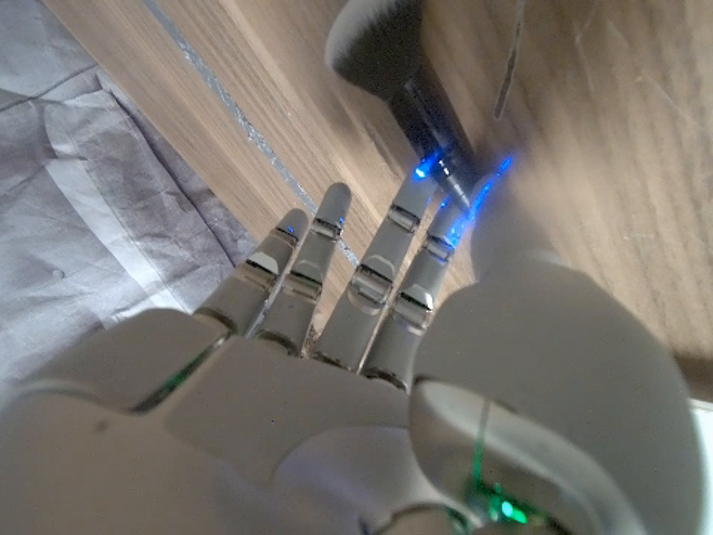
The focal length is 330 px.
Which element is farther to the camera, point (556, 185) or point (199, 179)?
point (199, 179)

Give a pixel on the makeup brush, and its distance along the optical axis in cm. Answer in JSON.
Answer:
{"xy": [394, 63], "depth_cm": 11.9}

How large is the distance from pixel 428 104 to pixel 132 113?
45.2cm

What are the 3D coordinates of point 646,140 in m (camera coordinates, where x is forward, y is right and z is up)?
(0.096, 0.082, 0.033)

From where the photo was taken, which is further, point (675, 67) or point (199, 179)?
point (199, 179)

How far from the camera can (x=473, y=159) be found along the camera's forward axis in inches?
5.12

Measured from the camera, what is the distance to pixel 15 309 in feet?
1.246

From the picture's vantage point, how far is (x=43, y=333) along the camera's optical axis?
39.6cm

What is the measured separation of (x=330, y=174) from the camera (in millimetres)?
222

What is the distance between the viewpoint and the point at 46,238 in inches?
15.12

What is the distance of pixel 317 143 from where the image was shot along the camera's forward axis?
20.6cm

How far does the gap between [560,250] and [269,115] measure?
185 millimetres

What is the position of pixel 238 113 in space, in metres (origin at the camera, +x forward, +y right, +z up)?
(0.248, -0.088, 0.105)

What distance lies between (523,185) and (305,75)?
11.7cm

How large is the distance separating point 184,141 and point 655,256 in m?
0.422

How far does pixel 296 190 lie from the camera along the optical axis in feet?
0.908

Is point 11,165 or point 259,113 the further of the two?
point 11,165

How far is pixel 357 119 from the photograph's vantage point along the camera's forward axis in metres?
0.169
